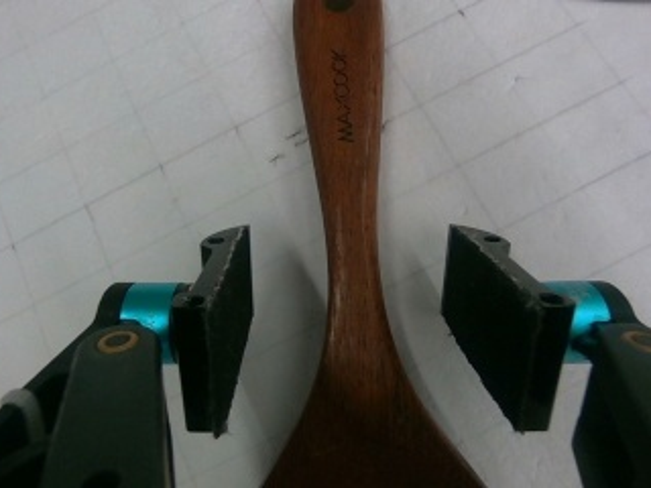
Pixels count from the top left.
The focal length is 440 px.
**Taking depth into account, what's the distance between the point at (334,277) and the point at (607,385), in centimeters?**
about 4.8 cm

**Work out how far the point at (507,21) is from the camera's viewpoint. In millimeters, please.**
about 122 mm

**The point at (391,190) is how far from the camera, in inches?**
about 4.5 in

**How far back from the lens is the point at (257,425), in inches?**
about 4.2 in

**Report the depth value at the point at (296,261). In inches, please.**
about 4.5 in

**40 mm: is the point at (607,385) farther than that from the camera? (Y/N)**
Y

